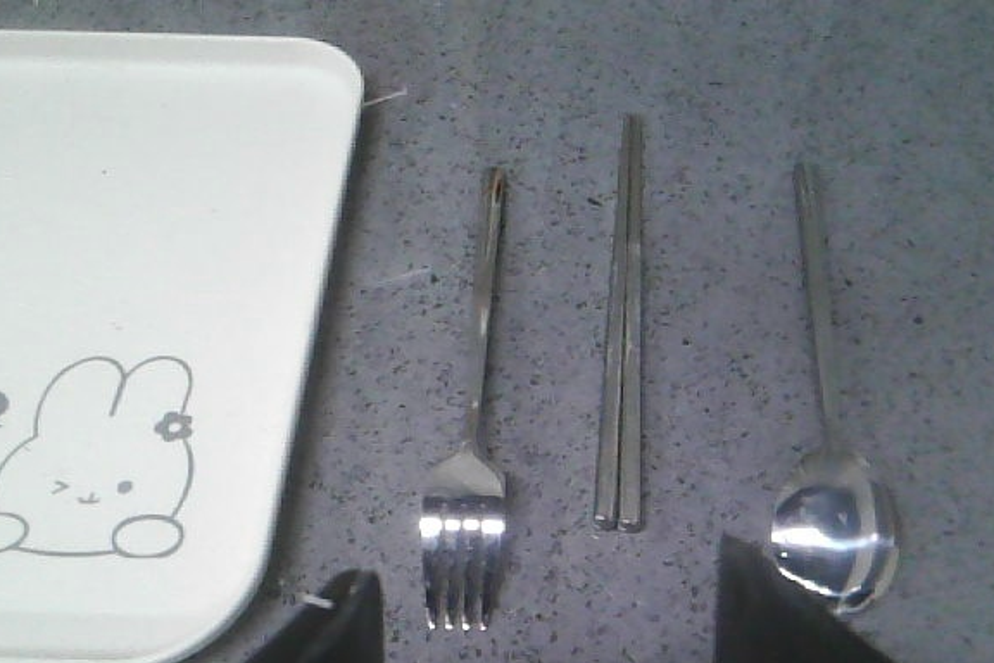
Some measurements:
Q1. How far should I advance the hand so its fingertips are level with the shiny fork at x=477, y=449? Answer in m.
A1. 0.147 meters

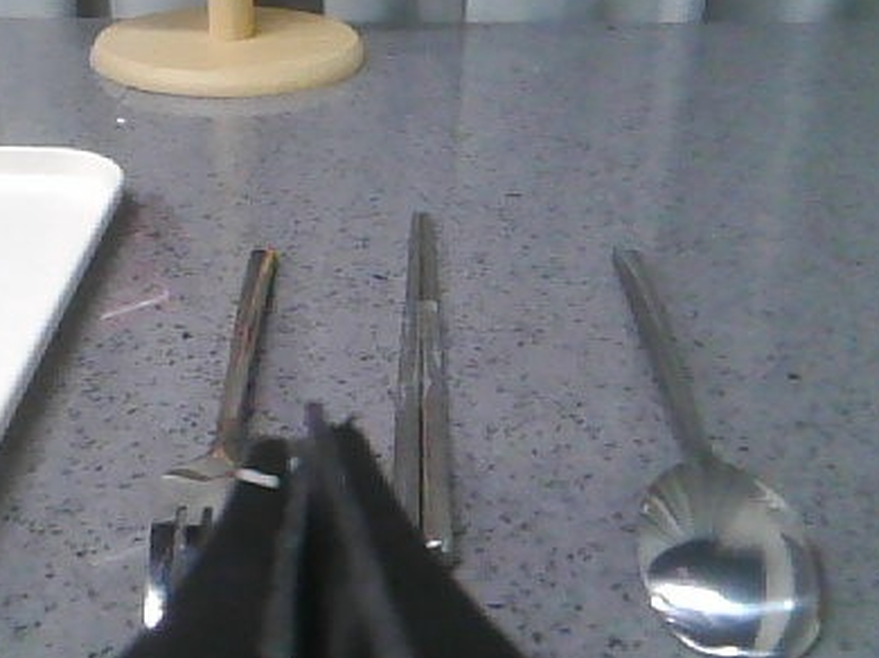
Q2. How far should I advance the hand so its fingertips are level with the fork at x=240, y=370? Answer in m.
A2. 0.177 meters

